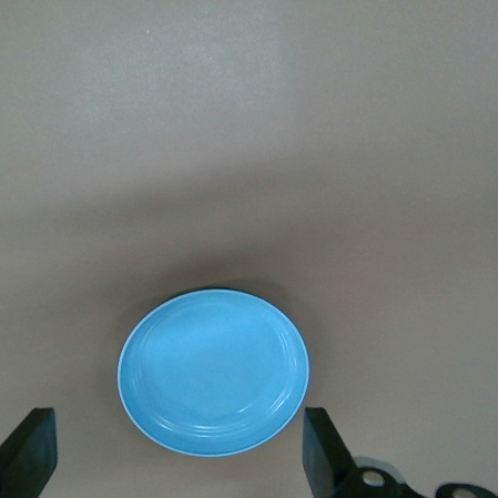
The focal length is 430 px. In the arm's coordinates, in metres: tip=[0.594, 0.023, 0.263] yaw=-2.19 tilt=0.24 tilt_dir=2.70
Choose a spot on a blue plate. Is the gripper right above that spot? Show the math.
Blue plate: at (212, 367)
Spot straight below the gripper: (184, 232)
Gap right in the image ≈ 0.024 m
Gap up in the image ≈ -0.150 m
Image right, in the arm's axes = (cos(yaw), sin(yaw)) = (cos(-2.19), sin(-2.19)) = (-0.580, -0.814)
Image up, in the arm's axes = (-sin(yaw), cos(yaw)) = (0.814, -0.580)
Move = gap right · image right + gap up · image up = 0.024 · (-0.580, -0.814) + (-0.150) · (0.814, -0.580) = (-0.136, 0.067) m
Goal = tip + move = (0.594, 0.023) + (-0.136, 0.067) = (0.458, 0.090) m
Distance to move = √((-0.136)² + 0.067²) = 0.152 m
Lined up (within 0.02 m)? 0.152 ≥ 0.02, so no
